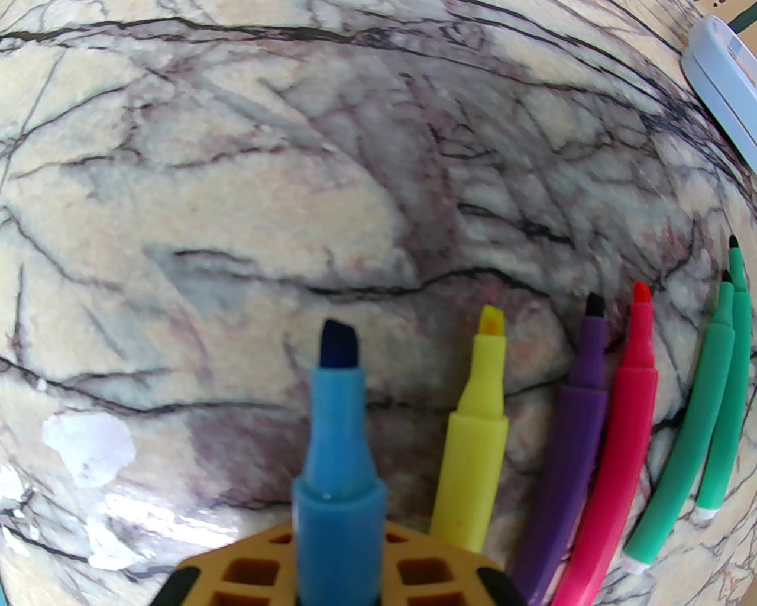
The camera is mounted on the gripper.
**Question:** I'd like the distance from the camera to the uncapped blue marker at (337, 425). Give it in inches. Roughly is fine. Say it as you would aloud.
**Answer:** Two inches

